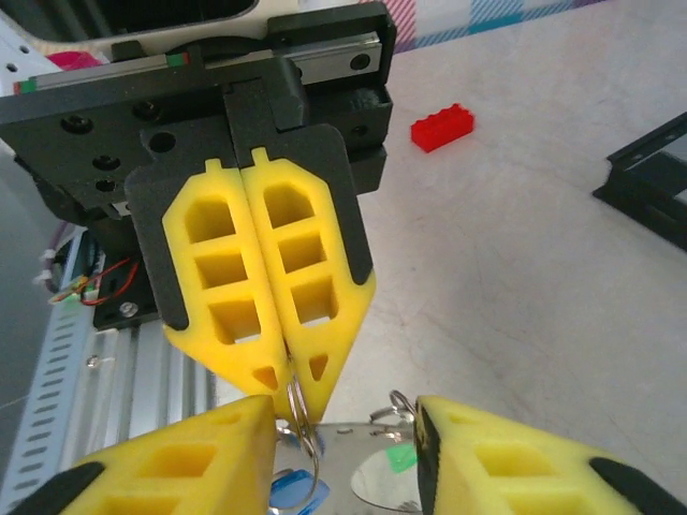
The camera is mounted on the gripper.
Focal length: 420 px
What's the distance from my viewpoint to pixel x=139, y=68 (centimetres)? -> 10.4
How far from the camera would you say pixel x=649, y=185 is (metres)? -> 0.326
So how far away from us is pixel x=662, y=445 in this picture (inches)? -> 9.8
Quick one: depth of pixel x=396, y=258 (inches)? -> 14.6
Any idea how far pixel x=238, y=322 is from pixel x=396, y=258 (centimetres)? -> 27.9
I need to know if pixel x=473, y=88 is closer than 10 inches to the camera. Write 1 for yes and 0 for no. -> 0
